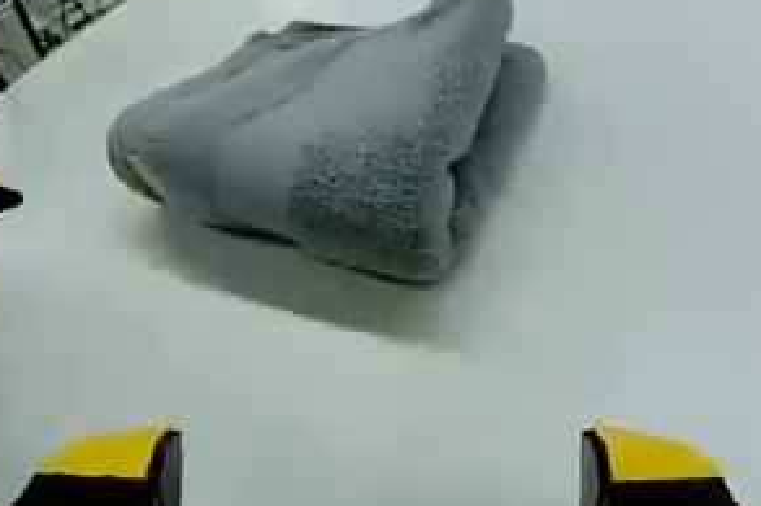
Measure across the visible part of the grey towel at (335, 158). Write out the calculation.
Real span ≈ 19.8 cm
Edge pixels: (158, 202), (537, 110)
Span in pixels = √((537 − 158)² + (202 − 110)²) = 390 px
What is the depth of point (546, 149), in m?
0.250
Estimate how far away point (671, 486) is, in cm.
7.1
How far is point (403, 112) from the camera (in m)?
0.212
